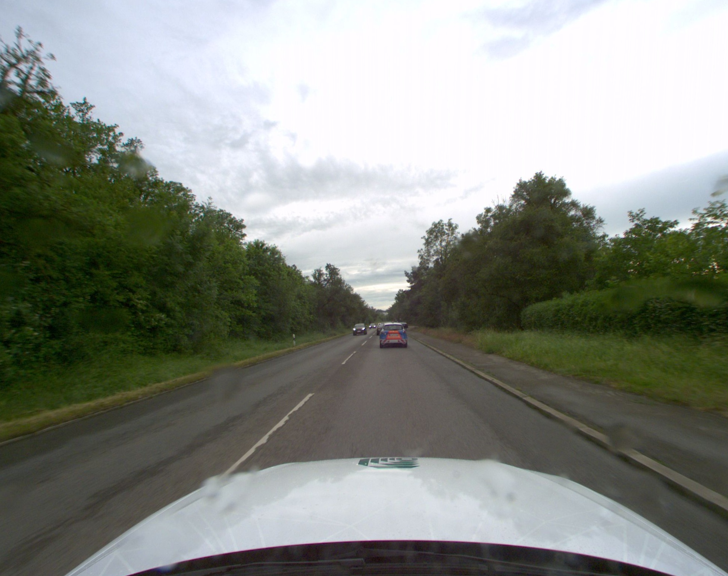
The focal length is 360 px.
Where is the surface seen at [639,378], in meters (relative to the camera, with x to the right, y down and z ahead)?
(5.48, 1.77, 6.77)

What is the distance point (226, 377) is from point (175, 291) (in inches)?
287

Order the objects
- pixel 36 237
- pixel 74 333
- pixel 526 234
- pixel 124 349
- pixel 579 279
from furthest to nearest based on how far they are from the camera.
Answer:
pixel 579 279, pixel 526 234, pixel 124 349, pixel 74 333, pixel 36 237

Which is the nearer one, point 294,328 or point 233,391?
point 233,391

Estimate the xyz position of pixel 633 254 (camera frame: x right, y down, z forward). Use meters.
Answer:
(12.74, -1.52, 16.65)

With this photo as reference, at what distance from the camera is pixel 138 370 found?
1221 cm

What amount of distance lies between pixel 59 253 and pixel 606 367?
1626cm

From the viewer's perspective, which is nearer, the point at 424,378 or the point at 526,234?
the point at 424,378

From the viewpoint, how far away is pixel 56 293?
12.3m

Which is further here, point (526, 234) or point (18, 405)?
point (526, 234)

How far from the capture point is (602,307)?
13.0 m

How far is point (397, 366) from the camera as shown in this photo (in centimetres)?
1217

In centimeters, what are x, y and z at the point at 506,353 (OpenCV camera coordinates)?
(550, 249, 1346)

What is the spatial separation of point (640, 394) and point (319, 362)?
11397mm

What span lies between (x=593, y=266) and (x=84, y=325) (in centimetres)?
2431

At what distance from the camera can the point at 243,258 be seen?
26.9 metres

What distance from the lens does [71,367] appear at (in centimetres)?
1187

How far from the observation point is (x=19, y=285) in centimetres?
1034

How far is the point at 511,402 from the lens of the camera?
21.0 feet

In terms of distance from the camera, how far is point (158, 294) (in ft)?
54.6

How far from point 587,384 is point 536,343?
5849 millimetres

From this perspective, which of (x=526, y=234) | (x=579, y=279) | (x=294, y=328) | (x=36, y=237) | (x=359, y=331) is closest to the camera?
(x=36, y=237)

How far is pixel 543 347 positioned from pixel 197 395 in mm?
10927
